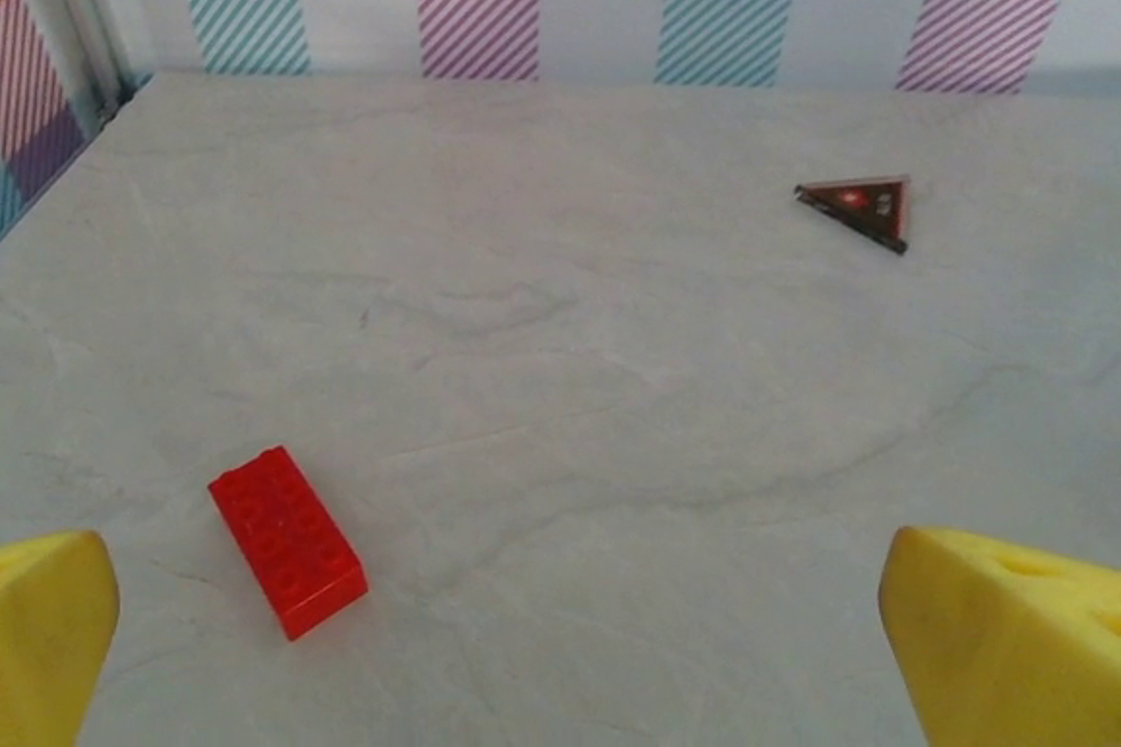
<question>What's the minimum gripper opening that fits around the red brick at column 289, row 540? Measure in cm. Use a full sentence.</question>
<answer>The red brick at column 289, row 540 is roughly 3.1 cm across.</answer>
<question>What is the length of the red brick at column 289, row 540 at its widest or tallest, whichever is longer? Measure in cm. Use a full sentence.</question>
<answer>From one end to the other, the red brick at column 289, row 540 is roughly 6.4 cm.</answer>
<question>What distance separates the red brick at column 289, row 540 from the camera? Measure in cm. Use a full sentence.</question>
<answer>From where the picture was taken, the red brick at column 289, row 540 is about 26.3 cm away.</answer>
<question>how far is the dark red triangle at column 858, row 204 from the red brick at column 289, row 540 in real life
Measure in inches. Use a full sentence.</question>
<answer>The red brick at column 289, row 540 and the dark red triangle at column 858, row 204 sit about 13.7 in from each other.</answer>
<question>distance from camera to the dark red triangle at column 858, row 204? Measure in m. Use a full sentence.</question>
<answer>In this image, the depth of the dark red triangle at column 858, row 204 is roughly 0.425 m.</answer>
